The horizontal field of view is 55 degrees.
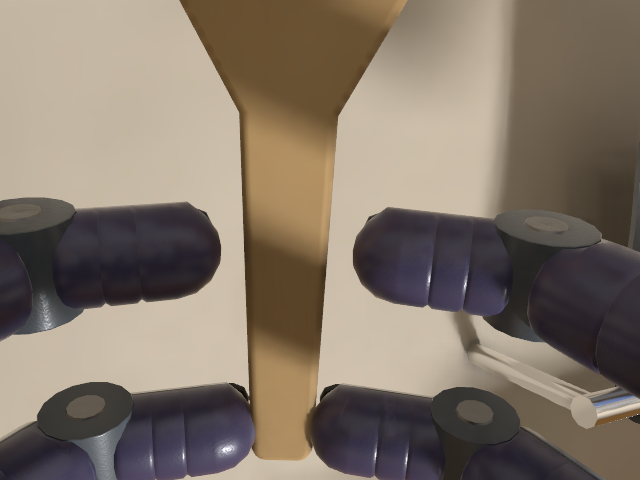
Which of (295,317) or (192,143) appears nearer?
(295,317)

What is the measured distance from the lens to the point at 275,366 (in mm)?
131

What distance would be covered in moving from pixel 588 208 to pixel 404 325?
17.7 cm

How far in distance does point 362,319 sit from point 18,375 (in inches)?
7.58

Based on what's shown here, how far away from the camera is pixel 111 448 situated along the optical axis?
4.92 inches

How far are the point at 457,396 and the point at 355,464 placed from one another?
27mm

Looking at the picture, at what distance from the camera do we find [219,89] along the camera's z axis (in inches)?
12.61

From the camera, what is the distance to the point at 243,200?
11.7cm

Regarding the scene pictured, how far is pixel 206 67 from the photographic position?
316mm

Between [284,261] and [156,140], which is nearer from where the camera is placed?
[284,261]

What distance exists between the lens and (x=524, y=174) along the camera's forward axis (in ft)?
1.394

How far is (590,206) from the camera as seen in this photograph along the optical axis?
459mm

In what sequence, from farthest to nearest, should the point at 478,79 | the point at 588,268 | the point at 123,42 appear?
1. the point at 478,79
2. the point at 123,42
3. the point at 588,268

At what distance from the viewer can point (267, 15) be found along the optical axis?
0.339 ft

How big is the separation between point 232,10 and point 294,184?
1.26 inches

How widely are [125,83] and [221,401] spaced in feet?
0.696

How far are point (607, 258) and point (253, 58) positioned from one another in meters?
0.068

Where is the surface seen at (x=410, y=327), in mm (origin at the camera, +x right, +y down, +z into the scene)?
(59, 57, 399)

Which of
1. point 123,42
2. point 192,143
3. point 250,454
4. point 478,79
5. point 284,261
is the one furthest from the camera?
point 478,79

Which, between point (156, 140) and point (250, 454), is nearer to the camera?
point (156, 140)

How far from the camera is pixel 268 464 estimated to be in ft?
1.201

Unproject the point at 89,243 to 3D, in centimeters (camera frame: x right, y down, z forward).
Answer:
(-4.1, 0.1, 10.8)

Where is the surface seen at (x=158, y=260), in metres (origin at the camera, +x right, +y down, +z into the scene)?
(-0.029, 0.004, 0.111)
